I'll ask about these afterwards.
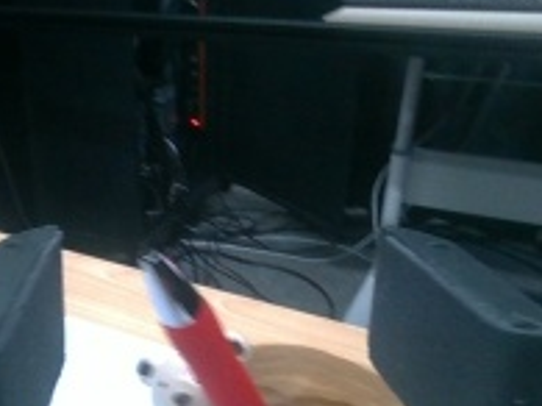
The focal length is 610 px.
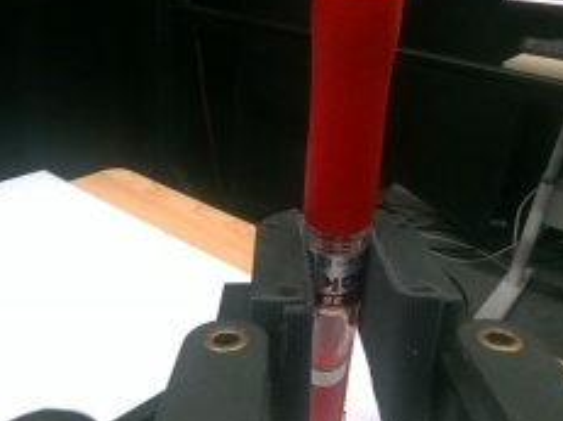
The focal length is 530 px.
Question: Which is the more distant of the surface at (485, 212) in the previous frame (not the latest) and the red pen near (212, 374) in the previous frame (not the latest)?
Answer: the surface at (485, 212) in the previous frame (not the latest)

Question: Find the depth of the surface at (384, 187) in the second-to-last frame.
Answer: 1.74 m

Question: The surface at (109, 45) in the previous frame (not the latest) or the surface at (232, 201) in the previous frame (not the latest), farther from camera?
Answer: the surface at (232, 201) in the previous frame (not the latest)

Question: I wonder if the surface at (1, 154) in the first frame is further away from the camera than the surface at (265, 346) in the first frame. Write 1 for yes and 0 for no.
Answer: 1

